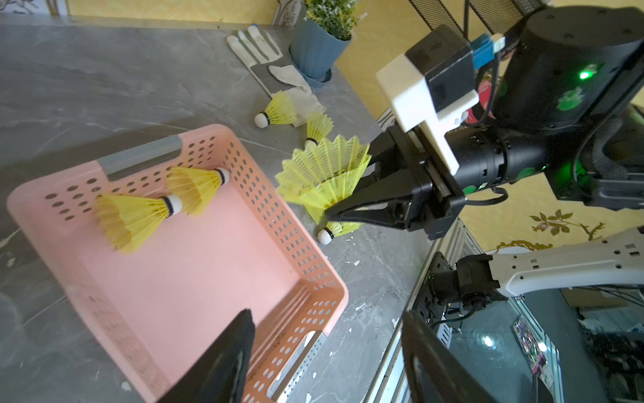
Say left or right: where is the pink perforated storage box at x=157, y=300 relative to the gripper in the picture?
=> left
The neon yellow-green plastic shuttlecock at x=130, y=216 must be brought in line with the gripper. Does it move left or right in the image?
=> right
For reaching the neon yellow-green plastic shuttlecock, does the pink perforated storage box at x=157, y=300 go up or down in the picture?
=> up
